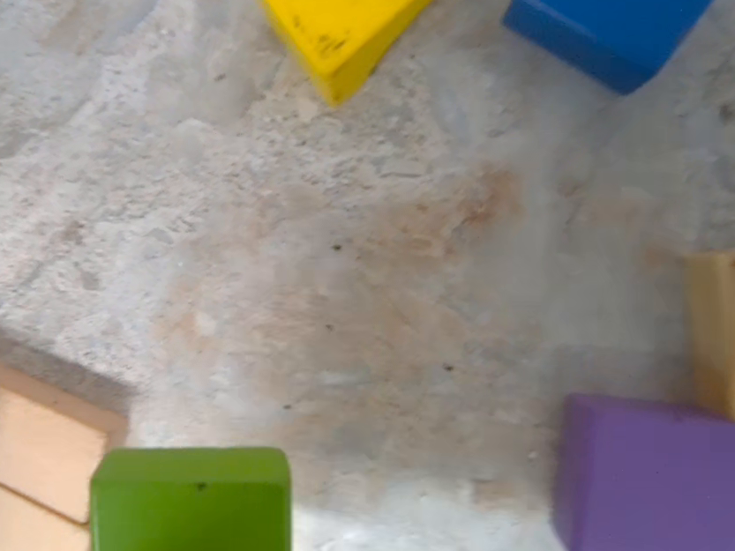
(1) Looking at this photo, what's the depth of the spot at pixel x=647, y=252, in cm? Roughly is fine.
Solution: Roughly 15 cm from the viewpoint.
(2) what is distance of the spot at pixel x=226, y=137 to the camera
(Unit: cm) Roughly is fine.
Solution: Roughly 15 cm from the viewpoint.
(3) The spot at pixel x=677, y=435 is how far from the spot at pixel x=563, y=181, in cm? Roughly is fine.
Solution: About 5 cm, straight-line.
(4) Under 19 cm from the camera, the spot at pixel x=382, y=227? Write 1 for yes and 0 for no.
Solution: 1
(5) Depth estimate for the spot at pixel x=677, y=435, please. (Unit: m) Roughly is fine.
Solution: Its depth is about 0.13 m.
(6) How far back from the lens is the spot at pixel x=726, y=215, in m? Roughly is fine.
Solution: The camera is 0.15 m from the spot at pixel x=726, y=215.
